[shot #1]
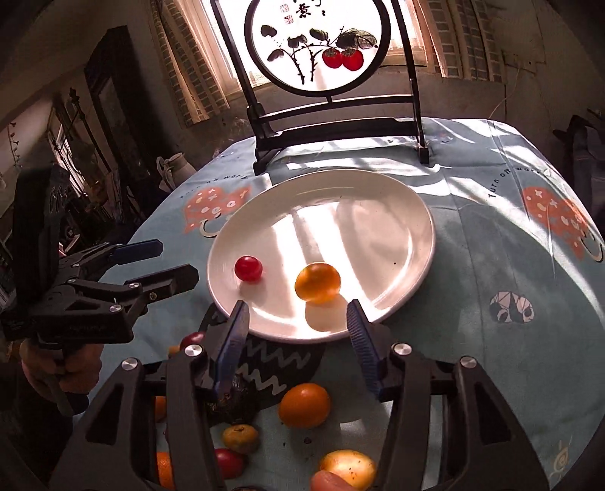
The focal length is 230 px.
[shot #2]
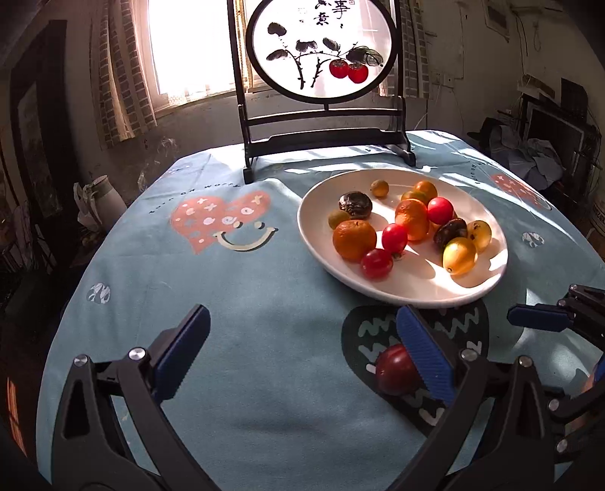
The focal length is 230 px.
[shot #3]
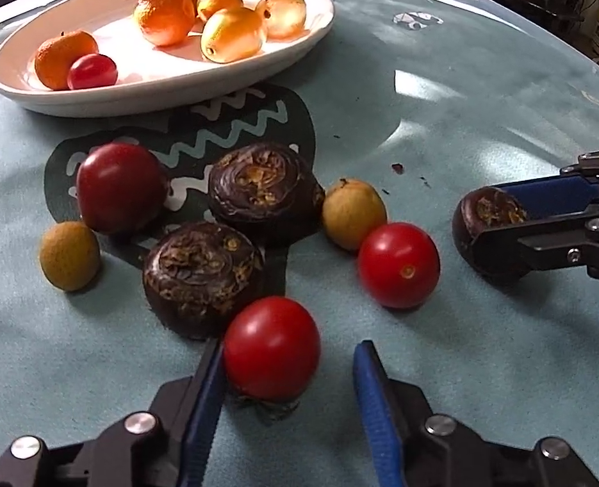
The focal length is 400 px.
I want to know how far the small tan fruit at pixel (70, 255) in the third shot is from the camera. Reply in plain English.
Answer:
12.7 cm from the camera.
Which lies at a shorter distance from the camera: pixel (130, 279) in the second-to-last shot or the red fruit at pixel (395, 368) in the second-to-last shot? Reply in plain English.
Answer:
That would be the red fruit at pixel (395, 368) in the second-to-last shot.
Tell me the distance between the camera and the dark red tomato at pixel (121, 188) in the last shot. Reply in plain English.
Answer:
Somewhere near 13.6 cm.
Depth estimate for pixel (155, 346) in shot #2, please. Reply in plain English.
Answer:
Close to 7.1 cm.
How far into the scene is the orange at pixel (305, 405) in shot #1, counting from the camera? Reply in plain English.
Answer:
13.1 cm or so.
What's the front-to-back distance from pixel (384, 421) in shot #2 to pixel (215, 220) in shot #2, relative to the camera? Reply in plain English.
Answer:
The gap is 19.5 cm.
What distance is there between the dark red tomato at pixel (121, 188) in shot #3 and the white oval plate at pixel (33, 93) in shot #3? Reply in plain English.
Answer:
I'd say 9.3 cm.
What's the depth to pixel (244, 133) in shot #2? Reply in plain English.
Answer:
I'd say 41.6 cm.
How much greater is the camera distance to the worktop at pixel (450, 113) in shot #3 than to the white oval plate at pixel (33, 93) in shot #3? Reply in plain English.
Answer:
Depth difference is 6.1 cm.
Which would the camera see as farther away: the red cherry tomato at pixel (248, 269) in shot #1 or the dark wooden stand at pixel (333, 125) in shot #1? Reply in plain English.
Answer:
The dark wooden stand is further.
